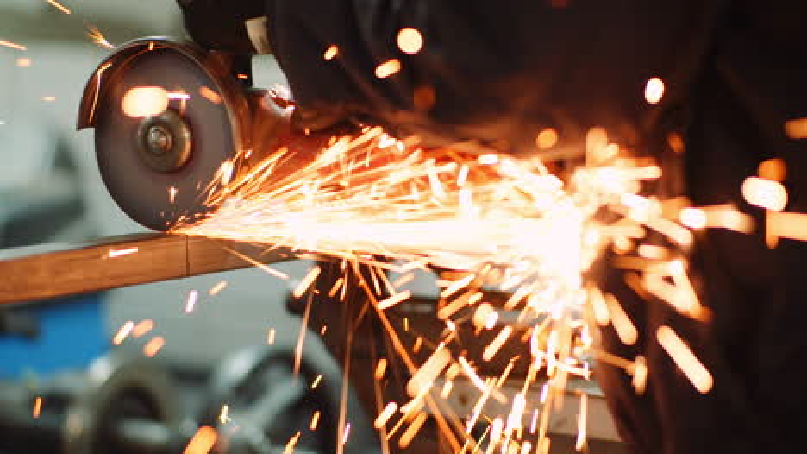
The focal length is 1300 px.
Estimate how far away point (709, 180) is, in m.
0.667
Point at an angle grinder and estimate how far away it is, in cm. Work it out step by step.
Pixel: (180, 126)
Opposite edges: (80, 128), (326, 137)
Size in the image = √((326 − 80)² + (137 − 128)²) = 246 px
True size ≈ 16.5 cm
Distance = focal length × true size ÷ size in the image = 1300 × 16.5 ÷ 246 = 87.2 cm
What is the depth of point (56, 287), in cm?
77.0
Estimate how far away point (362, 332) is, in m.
1.193
